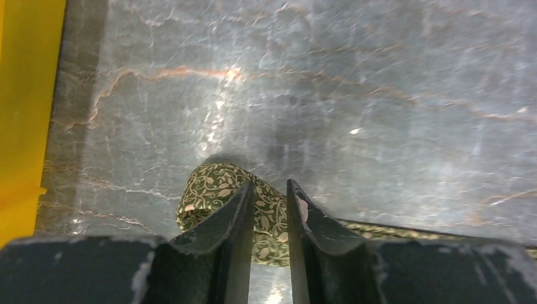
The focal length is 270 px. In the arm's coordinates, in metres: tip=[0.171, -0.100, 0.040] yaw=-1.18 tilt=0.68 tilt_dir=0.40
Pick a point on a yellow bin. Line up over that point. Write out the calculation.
Yellow bin: at (30, 17)
Spot straight below the gripper: (270, 169)
Gap right in the picture ≈ -0.120 m
Gap up in the picture ≈ 0.089 m
Picture right, in the arm's axes = (cos(yaw), sin(yaw)) = (cos(-1.18), sin(-1.18)) = (0.381, -0.925)
Picture up, in the arm's axes = (-sin(yaw), cos(yaw)) = (0.925, 0.381)
Move = gap right * picture right + gap up * picture up = -0.120 * (0.381, -0.925) + 0.089 * (0.925, 0.381) = (0.037, 0.145) m
New position = tip + move = (0.171, -0.100) + (0.037, 0.145) = (0.208, 0.045) m
Distance to move = sqrt(0.037^2 + 0.145^2) = 0.150 m
Lined up already (within 0.02 m)? 0.150 >= 0.02, so no
